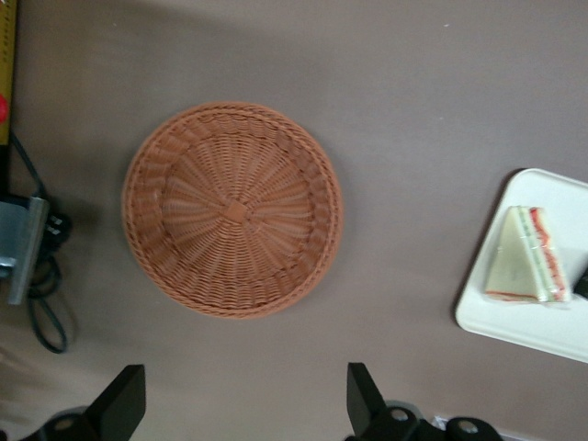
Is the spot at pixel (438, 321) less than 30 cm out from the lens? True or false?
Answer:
False.
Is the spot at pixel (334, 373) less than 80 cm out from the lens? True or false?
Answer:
True.
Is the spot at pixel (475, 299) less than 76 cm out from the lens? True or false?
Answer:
True.
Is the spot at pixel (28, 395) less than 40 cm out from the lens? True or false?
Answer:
False.
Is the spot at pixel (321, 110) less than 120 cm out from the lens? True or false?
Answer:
True.
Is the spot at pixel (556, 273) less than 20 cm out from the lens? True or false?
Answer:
False.
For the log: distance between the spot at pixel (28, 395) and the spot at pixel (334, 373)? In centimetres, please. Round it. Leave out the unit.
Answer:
51
